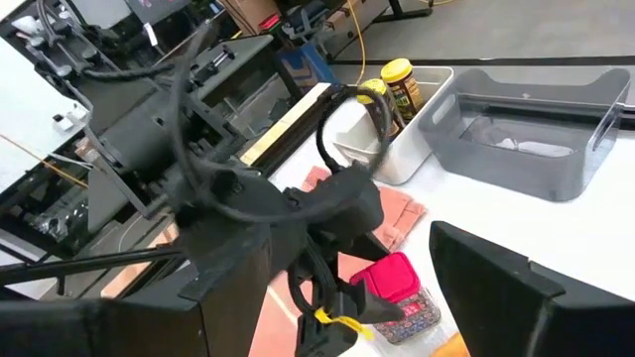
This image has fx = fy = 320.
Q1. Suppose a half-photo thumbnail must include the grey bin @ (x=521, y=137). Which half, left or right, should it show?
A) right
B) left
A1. A) right

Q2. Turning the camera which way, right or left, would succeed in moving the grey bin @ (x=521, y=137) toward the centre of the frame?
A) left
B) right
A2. B) right

